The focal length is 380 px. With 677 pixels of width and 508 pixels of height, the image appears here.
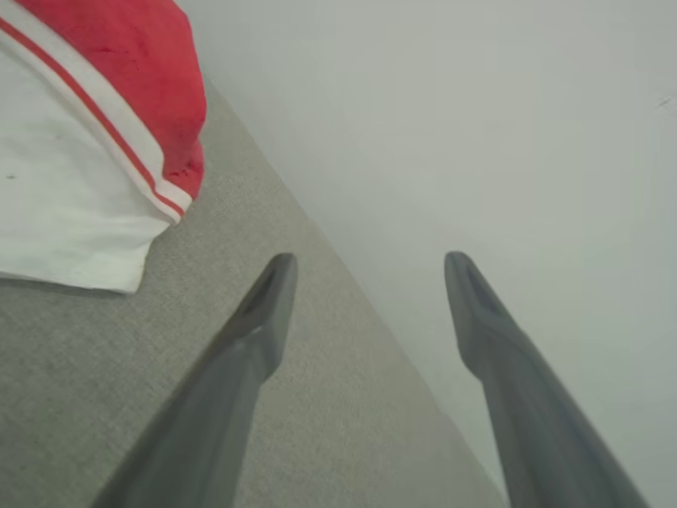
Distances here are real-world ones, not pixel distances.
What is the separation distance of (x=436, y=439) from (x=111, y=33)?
0.463 m

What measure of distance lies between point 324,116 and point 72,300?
481 millimetres

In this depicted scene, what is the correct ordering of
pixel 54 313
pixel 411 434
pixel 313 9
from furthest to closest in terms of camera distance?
pixel 313 9 → pixel 411 434 → pixel 54 313

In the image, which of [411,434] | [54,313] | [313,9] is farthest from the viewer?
[313,9]

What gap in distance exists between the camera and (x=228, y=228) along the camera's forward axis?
301 mm

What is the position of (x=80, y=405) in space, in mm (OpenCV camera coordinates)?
(-110, 65, 172)

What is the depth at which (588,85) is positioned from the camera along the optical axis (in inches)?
19.43

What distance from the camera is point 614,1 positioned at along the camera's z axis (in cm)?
44.4

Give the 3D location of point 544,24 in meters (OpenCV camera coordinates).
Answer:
(0.289, -0.326, 0.474)

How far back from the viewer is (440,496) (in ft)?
1.225

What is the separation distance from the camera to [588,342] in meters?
0.665

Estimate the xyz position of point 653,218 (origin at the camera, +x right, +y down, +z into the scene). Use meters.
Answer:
(0.523, -0.058, 0.550)

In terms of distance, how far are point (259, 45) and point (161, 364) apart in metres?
0.521

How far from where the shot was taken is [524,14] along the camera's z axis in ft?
1.557

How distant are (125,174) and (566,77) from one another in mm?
577

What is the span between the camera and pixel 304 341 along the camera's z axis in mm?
311

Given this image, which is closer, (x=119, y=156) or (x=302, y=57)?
(x=119, y=156)

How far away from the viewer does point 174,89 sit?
0.610ft

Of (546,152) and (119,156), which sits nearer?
(119,156)

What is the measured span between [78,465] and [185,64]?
18.6 cm

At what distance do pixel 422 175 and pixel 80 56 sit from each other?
501 millimetres

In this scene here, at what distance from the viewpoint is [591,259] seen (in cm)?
59.9

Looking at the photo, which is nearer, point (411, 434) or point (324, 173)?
point (411, 434)
